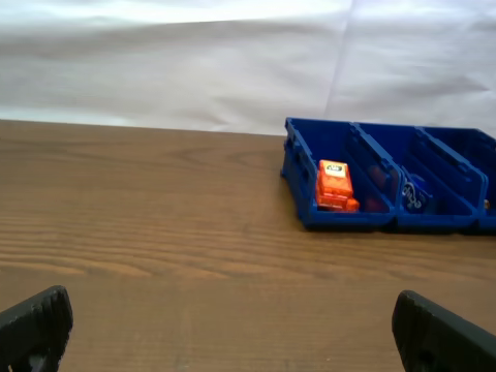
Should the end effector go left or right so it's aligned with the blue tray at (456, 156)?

right

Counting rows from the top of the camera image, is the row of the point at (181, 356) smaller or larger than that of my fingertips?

Larger

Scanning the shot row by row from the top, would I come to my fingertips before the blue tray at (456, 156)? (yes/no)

No

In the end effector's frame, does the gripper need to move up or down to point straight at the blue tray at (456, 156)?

Down

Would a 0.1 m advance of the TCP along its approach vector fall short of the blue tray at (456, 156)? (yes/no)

Yes

